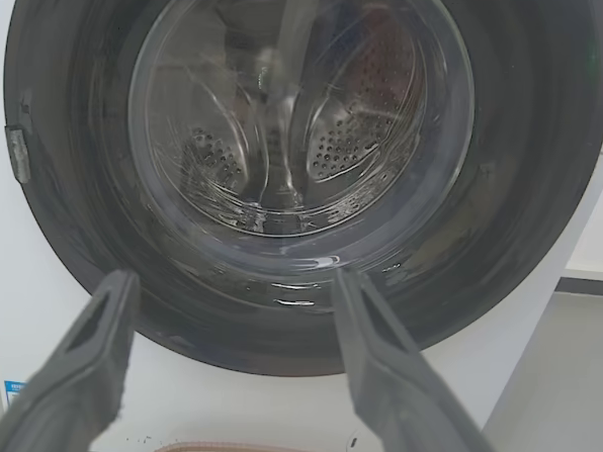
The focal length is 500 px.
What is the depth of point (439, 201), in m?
0.479
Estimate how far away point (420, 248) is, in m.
0.483
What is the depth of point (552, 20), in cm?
36.3
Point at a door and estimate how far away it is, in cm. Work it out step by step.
Pixel: (540, 158)
Edge pixels: (6, 140), (601, 140)
Size in the image = 601 − 6 = 595 px
Actual size ≈ 49.6 cm
Depth = focal length × actual size ÷ size in the image = 500 × 49.6 ÷ 595 = 41.7 cm
